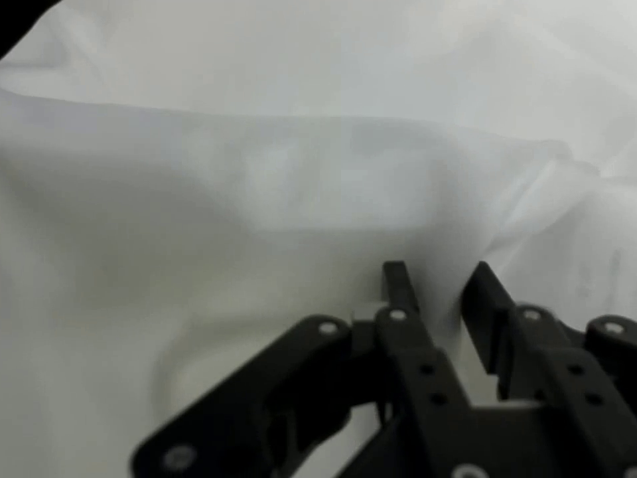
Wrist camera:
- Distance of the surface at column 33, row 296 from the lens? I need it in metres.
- 0.20 metres
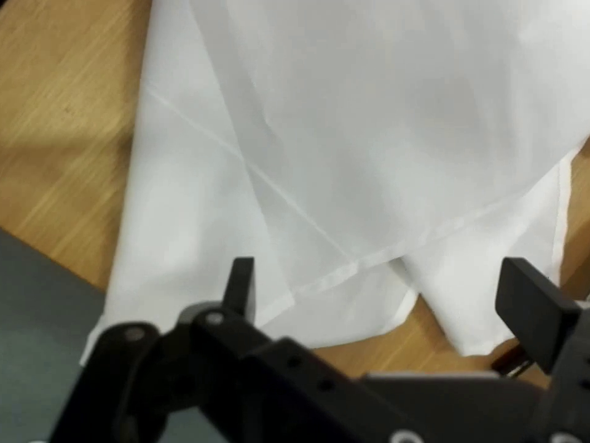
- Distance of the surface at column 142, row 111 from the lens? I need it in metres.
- 0.26 metres
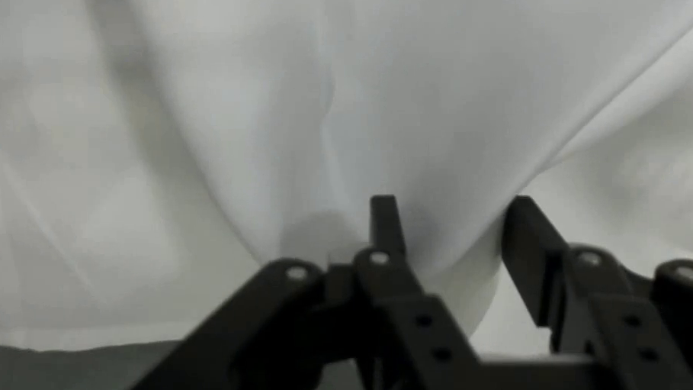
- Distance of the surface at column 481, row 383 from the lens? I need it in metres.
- 0.08 metres
